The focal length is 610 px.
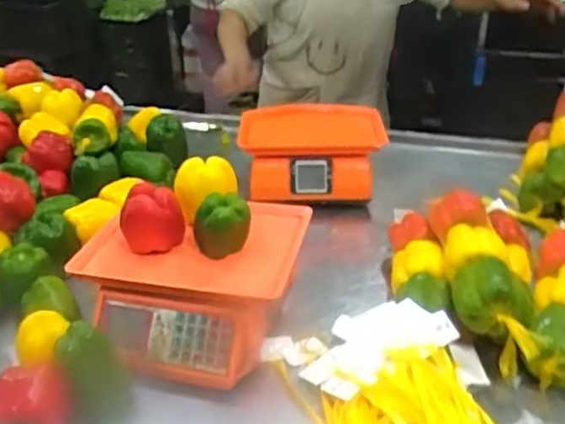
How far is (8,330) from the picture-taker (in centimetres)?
82.2

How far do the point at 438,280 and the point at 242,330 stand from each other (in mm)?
281

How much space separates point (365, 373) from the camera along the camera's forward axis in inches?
29.11

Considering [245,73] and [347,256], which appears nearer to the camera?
[347,256]

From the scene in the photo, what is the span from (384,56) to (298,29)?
232 millimetres

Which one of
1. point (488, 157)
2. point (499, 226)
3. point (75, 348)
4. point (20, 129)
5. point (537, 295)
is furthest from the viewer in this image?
point (488, 157)

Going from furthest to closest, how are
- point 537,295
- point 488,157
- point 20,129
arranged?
1. point 488,157
2. point 20,129
3. point 537,295

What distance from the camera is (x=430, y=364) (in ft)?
2.422

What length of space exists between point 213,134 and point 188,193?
0.662 m

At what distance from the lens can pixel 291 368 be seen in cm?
78.6

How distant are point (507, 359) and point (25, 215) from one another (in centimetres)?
73.0

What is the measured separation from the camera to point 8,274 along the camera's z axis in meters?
0.858

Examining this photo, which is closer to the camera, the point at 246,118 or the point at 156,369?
the point at 156,369

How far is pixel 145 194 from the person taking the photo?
788 millimetres

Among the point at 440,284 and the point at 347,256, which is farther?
the point at 347,256

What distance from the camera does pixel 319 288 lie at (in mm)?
960

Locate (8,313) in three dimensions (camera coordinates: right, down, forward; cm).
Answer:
(-38.6, 14.3, 83.6)

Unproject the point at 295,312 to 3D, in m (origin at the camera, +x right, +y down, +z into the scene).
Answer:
(0.019, 0.147, 0.888)

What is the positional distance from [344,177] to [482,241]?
1.130 feet

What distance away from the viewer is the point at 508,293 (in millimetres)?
739

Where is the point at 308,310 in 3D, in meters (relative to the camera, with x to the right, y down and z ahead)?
(0.039, 0.146, 0.898)

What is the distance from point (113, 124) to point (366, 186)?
536 mm

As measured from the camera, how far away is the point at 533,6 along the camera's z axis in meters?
1.457
